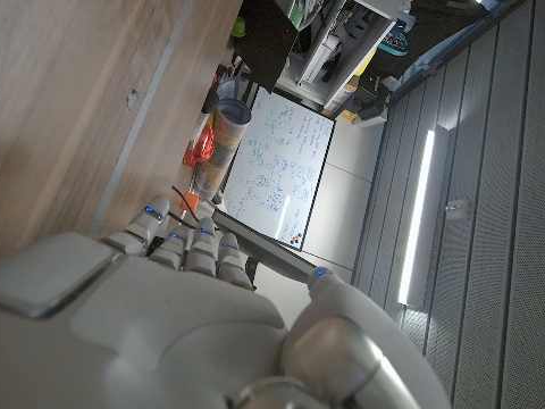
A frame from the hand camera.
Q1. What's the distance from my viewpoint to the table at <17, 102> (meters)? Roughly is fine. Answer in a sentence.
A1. The table at <17, 102> sits 0.1 m from the camera.

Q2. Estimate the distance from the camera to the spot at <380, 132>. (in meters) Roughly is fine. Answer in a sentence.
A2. The depth of the spot at <380, 132> is 2.8 m.

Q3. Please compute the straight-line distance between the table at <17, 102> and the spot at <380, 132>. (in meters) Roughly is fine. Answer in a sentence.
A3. Between the table at <17, 102> and the spot at <380, 132>, the distance is 3.0 m.

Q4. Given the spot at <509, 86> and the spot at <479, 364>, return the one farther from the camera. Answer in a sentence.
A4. In terms of distance to the camera, between the spot at <509, 86> and the spot at <479, 364> the larger belongs to the spot at <509, 86>.

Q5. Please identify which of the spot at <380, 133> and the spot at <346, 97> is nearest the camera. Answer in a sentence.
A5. Of the spot at <346, 97> and the spot at <380, 133>, the one nearer the lens is the spot at <346, 97>.

